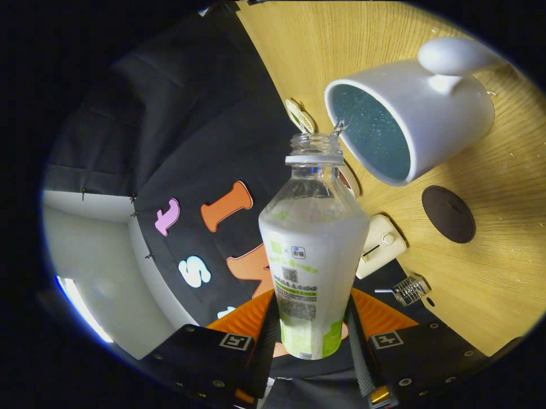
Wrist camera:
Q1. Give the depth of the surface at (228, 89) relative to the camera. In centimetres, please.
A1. roughly 90.8 centimetres

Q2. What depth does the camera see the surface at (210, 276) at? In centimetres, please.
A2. roughly 86.1 centimetres

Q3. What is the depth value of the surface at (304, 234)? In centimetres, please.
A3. roughly 7.7 centimetres

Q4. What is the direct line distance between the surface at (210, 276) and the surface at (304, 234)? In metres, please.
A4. roughly 0.950 metres

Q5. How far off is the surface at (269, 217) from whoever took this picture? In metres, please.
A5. roughly 0.091 metres

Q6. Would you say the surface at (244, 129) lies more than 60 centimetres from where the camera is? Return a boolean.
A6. true

